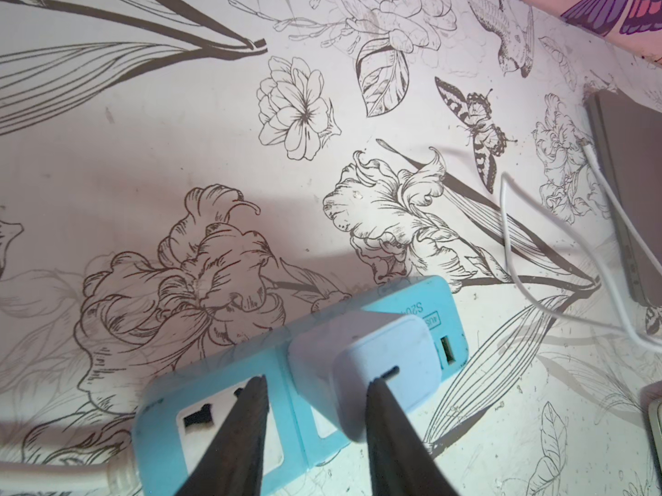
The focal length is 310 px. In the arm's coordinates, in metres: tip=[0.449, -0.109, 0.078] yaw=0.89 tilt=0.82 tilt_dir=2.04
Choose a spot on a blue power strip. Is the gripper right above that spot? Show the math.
Blue power strip: at (302, 441)
Going straight down, the gripper lands at: (312, 392)
Error right in the picture ~ 0.010 m (measured parallel to the ground, though from here the point appears left of the landing spot)
Error up in the picture ~ -0.025 m
Picture right, in the arm's axes = (cos(yaw), sin(yaw)) = (cos(0.89), sin(0.89)) = (0.629, 0.777)
Picture up, in the arm's axes = (-sin(yaw), cos(yaw)) = (-0.777, 0.629)
Move = error right * picture right + error up * picture up = 0.010 * (0.629, 0.777) + (-0.025) * (-0.777, 0.629) = (0.026, -0.008) m
Goal = tip + move = (0.449, -0.109) + (0.026, -0.008) = (0.475, -0.117) m
Length of the move = sqrt(0.026**2 + (-0.008)**2) = 0.027 m
Lined up (within 0.02 m)? 0.027 >= 0.02, so no
